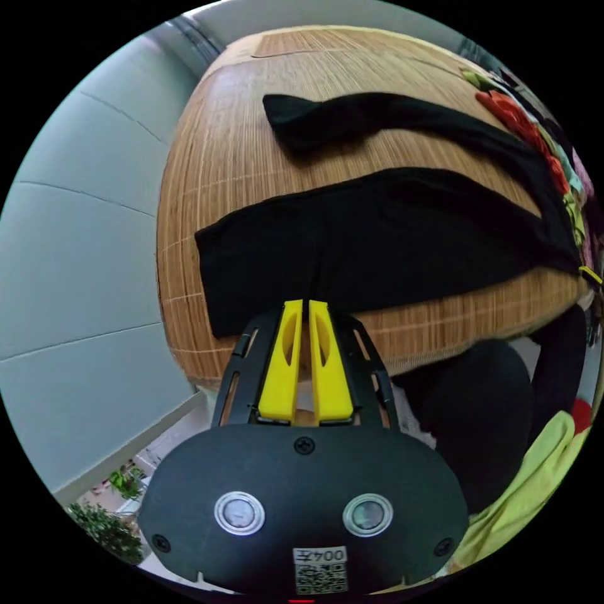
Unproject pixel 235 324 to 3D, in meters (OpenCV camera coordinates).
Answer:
(-0.075, 0.019, 0.187)

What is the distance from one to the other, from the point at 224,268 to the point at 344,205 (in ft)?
0.490

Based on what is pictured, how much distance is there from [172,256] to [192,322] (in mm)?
98

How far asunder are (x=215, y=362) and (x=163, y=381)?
847 mm

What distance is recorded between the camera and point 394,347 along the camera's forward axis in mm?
179

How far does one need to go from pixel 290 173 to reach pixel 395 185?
0.129 meters

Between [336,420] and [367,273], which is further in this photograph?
[367,273]

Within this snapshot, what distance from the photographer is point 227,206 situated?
18.7cm

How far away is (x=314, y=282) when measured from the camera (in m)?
0.177

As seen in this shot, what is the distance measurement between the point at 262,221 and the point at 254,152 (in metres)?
0.121

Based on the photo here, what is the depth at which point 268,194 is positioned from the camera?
18.7 cm

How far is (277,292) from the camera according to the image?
0.180m

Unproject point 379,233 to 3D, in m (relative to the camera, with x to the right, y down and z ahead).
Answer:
(0.081, -0.078, 0.168)

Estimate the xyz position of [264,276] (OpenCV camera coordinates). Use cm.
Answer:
(-4.0, -3.1, 18.0)

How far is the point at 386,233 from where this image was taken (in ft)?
0.549

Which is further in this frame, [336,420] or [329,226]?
[329,226]

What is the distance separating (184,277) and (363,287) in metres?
0.215

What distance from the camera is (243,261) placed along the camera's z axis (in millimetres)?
181

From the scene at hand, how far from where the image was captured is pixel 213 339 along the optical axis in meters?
0.194

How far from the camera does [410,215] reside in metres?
0.163
